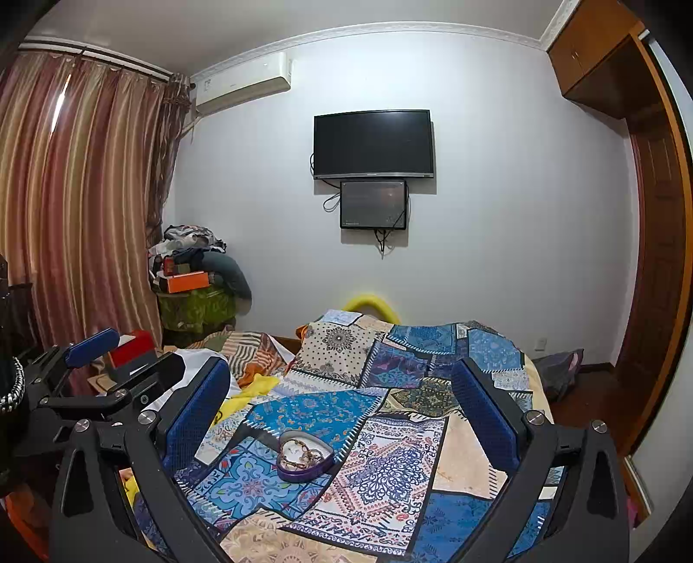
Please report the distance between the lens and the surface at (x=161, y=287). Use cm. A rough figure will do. 151cm.
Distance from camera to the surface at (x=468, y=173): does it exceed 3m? No.
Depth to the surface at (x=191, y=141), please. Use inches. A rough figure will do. 72in.
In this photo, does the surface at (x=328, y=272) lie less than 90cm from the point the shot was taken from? No.
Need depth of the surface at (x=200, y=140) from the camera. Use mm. 1805mm.
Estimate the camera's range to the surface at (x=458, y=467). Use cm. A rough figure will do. 32cm.
